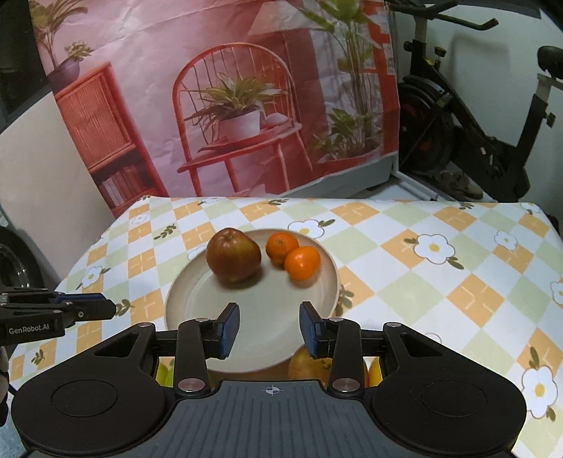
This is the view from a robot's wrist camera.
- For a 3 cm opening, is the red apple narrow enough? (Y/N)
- N
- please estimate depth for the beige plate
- approx. 29.0 cm
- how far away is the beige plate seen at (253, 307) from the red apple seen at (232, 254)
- approx. 6.3 cm
